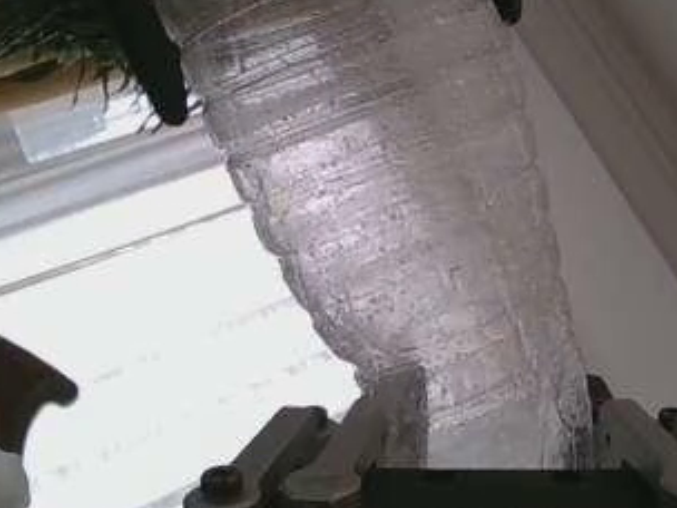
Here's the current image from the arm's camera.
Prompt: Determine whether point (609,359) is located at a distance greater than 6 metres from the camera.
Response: No

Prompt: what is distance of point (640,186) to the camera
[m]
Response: 2.12 metres

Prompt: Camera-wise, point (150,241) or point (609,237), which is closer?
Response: Point (609,237)

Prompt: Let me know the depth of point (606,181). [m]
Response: 2.16 metres

